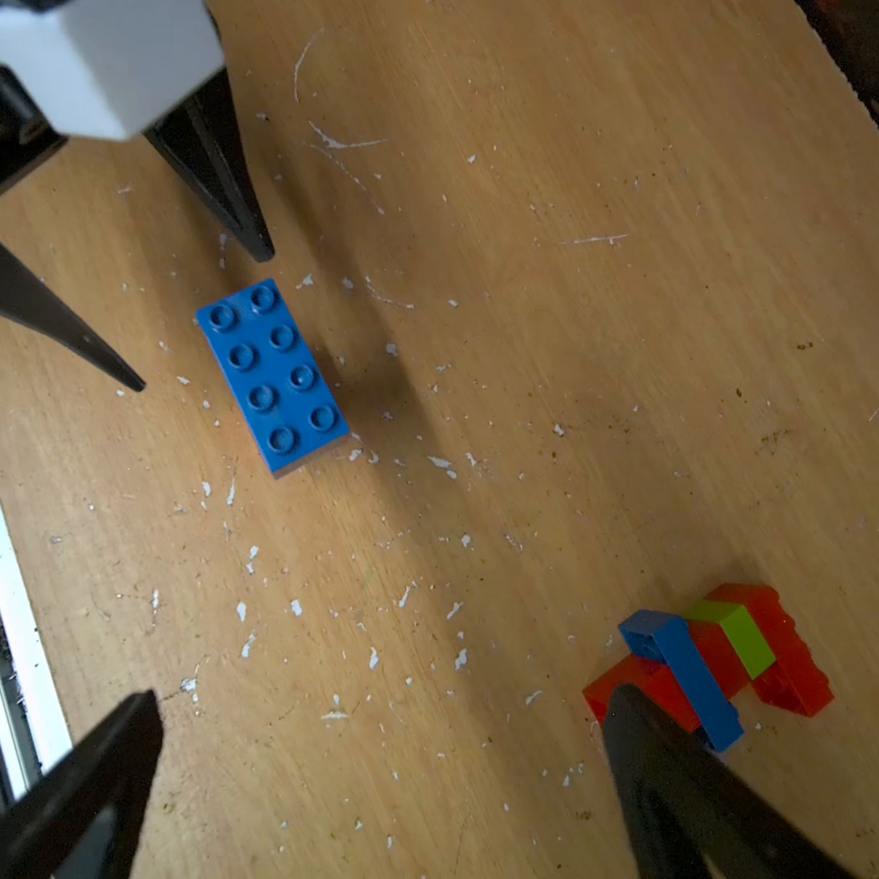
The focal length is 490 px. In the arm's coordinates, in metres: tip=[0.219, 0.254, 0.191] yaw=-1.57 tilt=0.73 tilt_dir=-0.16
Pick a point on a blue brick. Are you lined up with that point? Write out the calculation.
Blue brick: at (266, 361)
Spot straight below the gripper: (323, 624)
Error right in the image ≈ -0.030 m
Error up in the image ≈ 0.094 m
Image right, in the arm's axes = (cos(yaw), sin(yaw)) = (cos(-1.57), sin(-1.57)) = (0.001, -1.000)
Image up, in the arm's axes = (-sin(yaw), cos(yaw)) = (1.000, 0.001)
Move = error right · image right + error up · image up = -0.030 · (0.001, -1.000) + 0.094 · (1.000, 0.001) = (0.094, 0.030) m
Target = tip + move = (0.219, 0.254) + (0.094, 0.030) = (0.313, 0.284) m
Distance to move = √(0.094² + 0.030²) = 0.099 m
Lined up (within 0.02 m)? 0.099 ≥ 0.02, so no
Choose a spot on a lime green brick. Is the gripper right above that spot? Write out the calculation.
Lime green brick: at (710, 612)
Spot straight below the gripper: (323, 624)
Error right in the image ≈ 0.220 m
Error up in the image ≈ 0.008 m
Image right, in the arm's axes = (cos(yaw), sin(yaw)) = (cos(-1.57), sin(-1.57)) = (0.001, -1.000)
Image up, in the arm's axes = (-sin(yaw), cos(yaw)) = (1.000, 0.001)
Move = error right · image right + error up · image up = 0.220 · (0.001, -1.000) + 0.008 · (1.000, 0.001) = (0.008, -0.220) m
Target = tip + move = (0.219, 0.254) + (0.008, -0.220) = (0.227, 0.034) m
Distance to move = √(0.008² + (-0.220)²) = 0.220 m
Lined up (within 0.02 m)? 0.220 ≥ 0.02, so no
